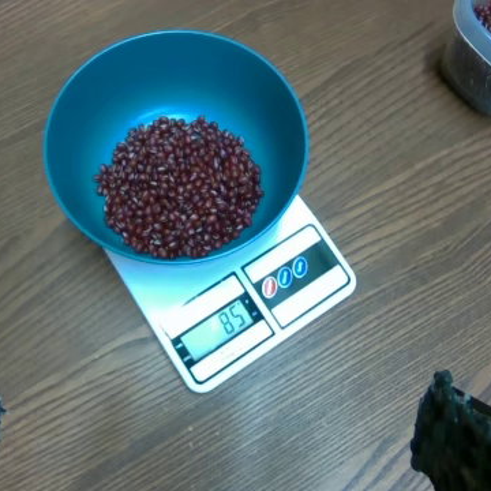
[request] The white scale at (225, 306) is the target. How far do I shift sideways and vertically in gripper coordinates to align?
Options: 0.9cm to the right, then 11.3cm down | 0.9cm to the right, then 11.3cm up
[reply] 0.9cm to the right, then 11.3cm down
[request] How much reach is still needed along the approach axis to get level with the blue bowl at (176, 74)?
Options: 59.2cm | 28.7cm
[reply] 28.7cm
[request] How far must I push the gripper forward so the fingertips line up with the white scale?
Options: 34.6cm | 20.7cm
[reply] 20.7cm
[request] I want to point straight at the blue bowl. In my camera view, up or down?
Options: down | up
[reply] up
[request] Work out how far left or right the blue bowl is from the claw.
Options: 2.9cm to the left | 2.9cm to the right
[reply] 2.9cm to the left
